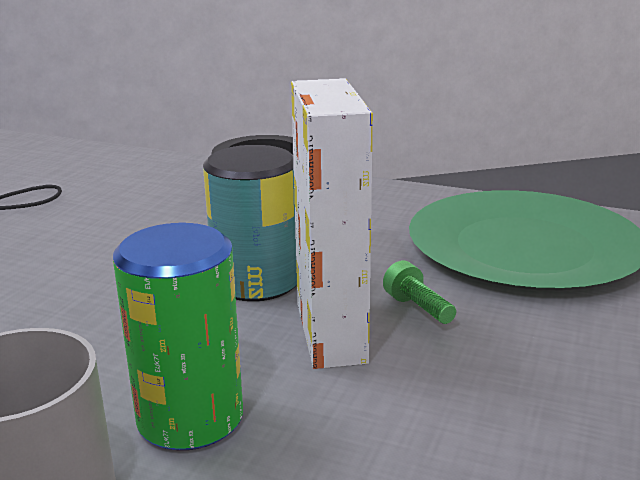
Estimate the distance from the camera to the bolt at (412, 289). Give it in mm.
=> 590 mm
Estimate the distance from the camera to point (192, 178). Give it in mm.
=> 878 mm
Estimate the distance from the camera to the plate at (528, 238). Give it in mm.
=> 709 mm
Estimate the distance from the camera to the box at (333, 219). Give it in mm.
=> 484 mm
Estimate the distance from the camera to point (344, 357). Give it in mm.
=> 528 mm
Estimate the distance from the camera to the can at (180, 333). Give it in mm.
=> 417 mm
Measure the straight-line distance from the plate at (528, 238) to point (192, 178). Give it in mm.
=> 384 mm
